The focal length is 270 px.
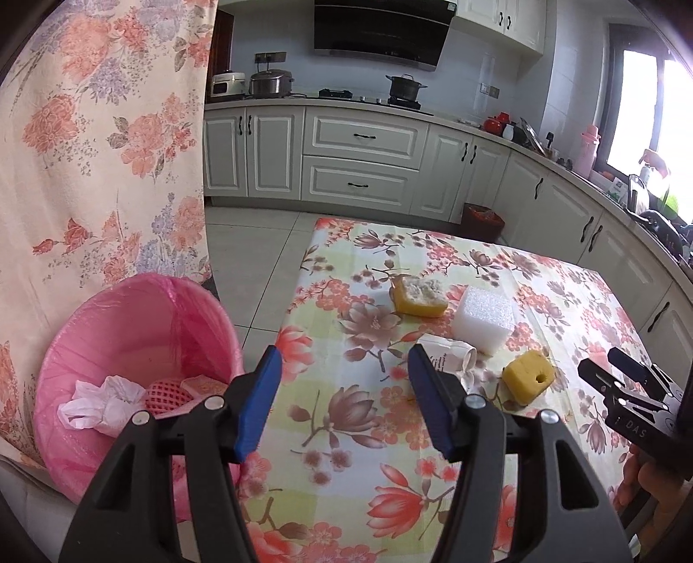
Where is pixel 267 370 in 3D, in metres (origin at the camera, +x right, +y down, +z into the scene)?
(-0.031, 0.034, 0.099)

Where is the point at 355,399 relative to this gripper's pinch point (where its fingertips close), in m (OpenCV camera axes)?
(0.010, 0.076, 0.113)

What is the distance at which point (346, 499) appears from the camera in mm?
169

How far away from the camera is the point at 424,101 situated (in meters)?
1.595

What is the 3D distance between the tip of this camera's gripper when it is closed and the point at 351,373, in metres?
0.146

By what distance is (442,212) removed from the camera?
65.67 inches

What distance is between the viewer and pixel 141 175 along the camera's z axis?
0.320 meters

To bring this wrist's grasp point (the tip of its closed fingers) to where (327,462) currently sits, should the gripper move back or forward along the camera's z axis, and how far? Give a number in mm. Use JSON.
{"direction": "forward", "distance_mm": 63}

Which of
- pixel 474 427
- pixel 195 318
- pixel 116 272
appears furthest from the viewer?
pixel 116 272

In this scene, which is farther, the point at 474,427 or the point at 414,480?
the point at 414,480

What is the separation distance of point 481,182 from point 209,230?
5.871 ft

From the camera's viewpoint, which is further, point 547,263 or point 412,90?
point 412,90

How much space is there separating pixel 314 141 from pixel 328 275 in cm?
136.8

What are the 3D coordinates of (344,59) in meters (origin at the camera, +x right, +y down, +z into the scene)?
(-0.002, -1.647, 1.432)

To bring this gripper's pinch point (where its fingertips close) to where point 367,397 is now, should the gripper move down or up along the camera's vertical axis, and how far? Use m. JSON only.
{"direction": "down", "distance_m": 0.075}

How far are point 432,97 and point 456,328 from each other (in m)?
2.005

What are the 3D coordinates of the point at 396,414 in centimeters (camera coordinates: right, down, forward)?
(5.0, 12.4, 23.4)

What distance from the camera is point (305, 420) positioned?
222 millimetres

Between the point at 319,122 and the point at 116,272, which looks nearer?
the point at 116,272

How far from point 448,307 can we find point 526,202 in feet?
4.352

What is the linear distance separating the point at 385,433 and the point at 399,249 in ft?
1.006

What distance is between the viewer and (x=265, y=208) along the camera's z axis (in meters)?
1.752

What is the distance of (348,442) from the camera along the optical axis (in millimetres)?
210

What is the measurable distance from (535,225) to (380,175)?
966 mm

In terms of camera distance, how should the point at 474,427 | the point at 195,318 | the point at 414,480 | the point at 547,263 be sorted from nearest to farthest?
1. the point at 474,427
2. the point at 414,480
3. the point at 195,318
4. the point at 547,263

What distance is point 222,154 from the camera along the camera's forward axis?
4.868 ft

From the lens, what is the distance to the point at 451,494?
171 millimetres
